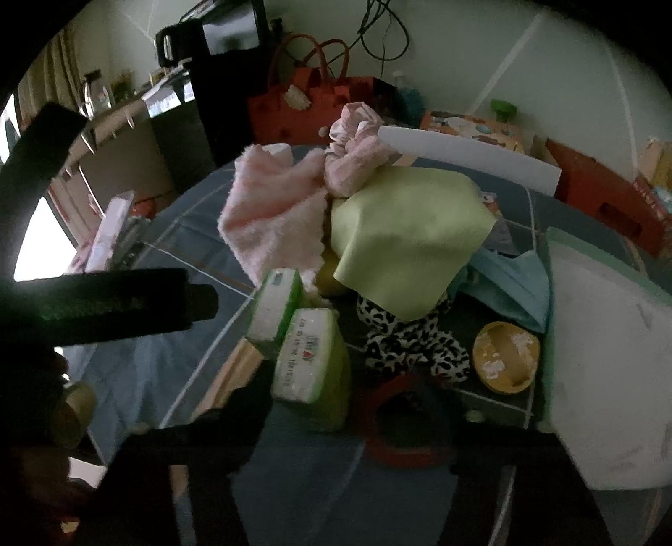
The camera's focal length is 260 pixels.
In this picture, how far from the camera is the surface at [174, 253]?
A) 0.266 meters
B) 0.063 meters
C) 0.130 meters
A
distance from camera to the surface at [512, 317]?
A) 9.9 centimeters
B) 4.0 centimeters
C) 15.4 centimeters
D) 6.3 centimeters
C
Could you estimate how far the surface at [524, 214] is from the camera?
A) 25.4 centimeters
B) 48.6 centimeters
A
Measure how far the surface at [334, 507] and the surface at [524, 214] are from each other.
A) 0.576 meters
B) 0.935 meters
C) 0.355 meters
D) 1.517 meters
C
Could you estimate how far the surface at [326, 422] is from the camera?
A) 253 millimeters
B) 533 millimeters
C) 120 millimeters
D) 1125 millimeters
C
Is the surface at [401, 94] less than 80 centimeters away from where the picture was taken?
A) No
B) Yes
B
